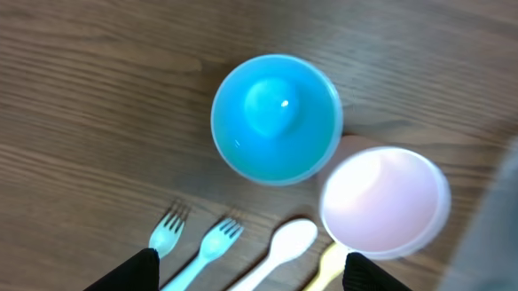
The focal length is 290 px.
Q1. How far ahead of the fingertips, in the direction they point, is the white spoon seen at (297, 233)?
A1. 14.4 cm along the approach axis.

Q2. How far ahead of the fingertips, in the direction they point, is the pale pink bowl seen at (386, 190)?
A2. 13.0 cm along the approach axis.

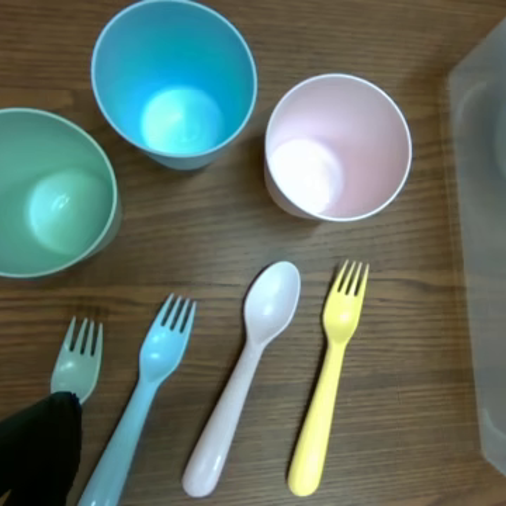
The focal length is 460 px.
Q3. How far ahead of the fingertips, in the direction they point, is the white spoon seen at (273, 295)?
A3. 18.5 cm along the approach axis.

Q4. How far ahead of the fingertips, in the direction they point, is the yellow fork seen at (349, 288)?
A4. 20.5 cm along the approach axis.

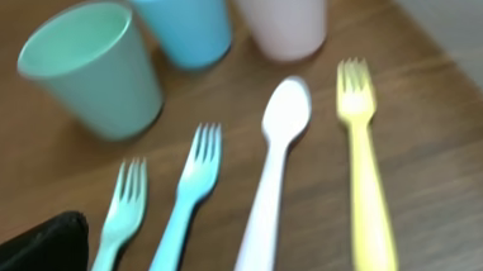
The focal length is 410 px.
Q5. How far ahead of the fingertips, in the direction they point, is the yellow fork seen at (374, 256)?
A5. 8.2 cm along the approach axis.

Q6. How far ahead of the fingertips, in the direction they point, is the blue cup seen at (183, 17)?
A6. 23.4 cm along the approach axis.

